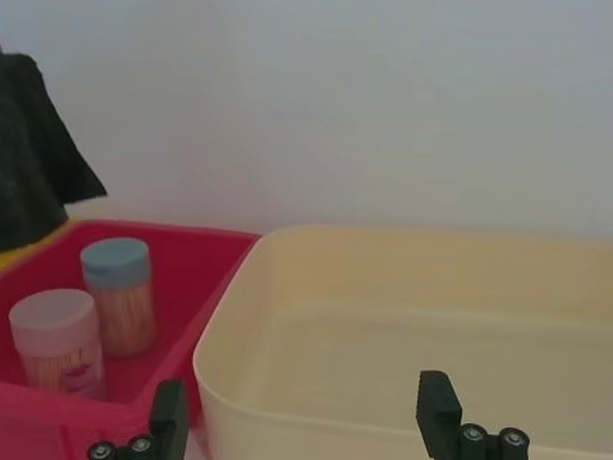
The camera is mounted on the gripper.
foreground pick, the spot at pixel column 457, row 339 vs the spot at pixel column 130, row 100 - The spot at pixel column 457, row 339.
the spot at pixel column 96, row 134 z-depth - 52.5 centimeters.
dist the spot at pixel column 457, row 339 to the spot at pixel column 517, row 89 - 20.5 centimeters.
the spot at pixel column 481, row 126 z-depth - 47.1 centimeters.
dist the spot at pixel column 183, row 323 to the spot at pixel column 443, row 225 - 24.5 centimeters.
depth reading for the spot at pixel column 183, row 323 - 44.7 centimeters.
